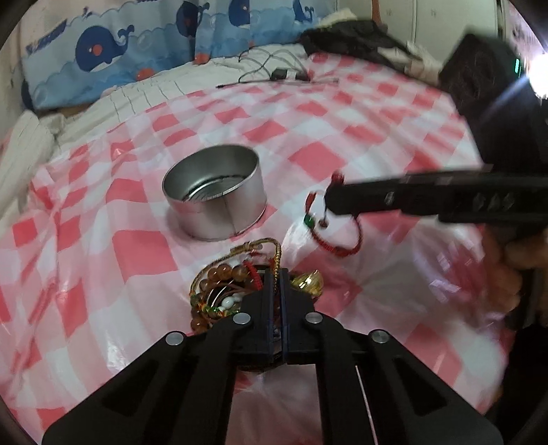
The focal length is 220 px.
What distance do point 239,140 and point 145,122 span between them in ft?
0.88

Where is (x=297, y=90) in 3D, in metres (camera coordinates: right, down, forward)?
(0.056, -0.307, 0.432)

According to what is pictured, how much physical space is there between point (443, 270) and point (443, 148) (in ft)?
0.71

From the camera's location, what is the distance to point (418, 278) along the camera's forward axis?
147 millimetres

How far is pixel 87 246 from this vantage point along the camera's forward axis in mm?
160

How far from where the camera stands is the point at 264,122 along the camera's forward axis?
33.3cm

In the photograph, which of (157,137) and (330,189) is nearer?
(330,189)

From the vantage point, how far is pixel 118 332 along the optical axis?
0.389 ft

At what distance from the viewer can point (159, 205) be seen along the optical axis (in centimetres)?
22.9

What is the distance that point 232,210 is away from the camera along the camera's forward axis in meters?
0.18

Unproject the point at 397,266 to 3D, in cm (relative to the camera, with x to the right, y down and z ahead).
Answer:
(10.7, 3.8, 16.3)

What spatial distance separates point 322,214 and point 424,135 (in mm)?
249

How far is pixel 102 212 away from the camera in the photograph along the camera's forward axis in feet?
0.59

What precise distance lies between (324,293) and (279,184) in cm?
12.7

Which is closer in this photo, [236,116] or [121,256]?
[121,256]

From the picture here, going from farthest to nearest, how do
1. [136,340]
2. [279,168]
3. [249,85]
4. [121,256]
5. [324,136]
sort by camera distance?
[249,85]
[324,136]
[279,168]
[121,256]
[136,340]

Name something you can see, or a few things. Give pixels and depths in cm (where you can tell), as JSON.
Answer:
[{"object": "checkered sheet", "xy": [141, 245], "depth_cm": 16.7}, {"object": "open metal tin", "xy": [215, 200], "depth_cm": 16.6}, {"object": "red braided bracelet", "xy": [330, 235]}, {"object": "gold cord", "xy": [277, 256]}]

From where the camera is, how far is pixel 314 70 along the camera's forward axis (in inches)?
24.74
